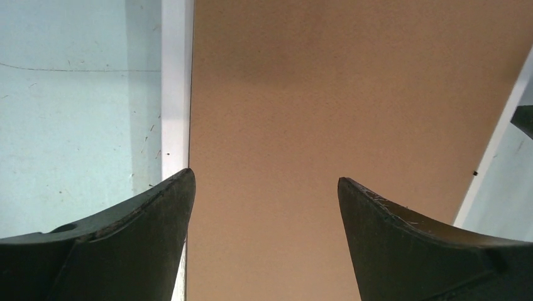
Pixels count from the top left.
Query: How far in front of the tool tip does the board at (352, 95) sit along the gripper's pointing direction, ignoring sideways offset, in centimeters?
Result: Something like 8.7 centimeters.
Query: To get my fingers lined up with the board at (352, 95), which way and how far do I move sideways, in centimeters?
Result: My estimate is 6.8 centimeters right.
